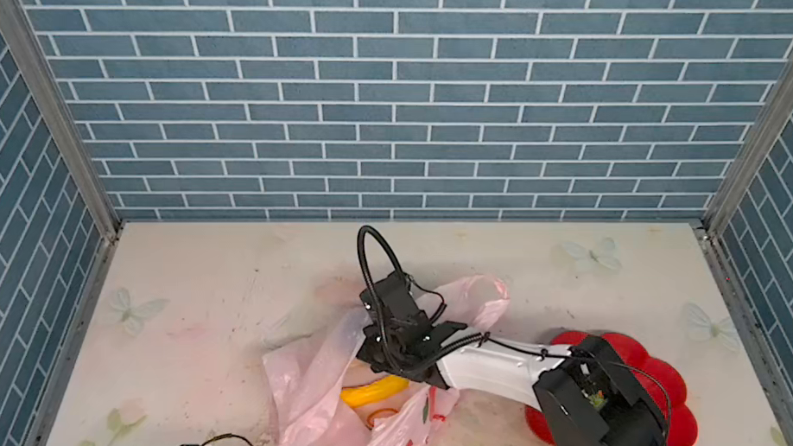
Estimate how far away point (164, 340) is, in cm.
106.5
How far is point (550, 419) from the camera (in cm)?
60.4
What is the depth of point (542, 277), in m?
1.152
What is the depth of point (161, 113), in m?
1.082
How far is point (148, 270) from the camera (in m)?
1.168
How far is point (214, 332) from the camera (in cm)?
107.1
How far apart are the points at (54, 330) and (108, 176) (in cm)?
30.1
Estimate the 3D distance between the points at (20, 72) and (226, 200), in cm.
39.5
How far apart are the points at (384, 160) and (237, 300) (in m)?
0.366
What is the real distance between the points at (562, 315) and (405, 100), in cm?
45.4
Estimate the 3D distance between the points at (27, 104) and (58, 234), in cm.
22.1
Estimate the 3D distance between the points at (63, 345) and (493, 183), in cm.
82.8
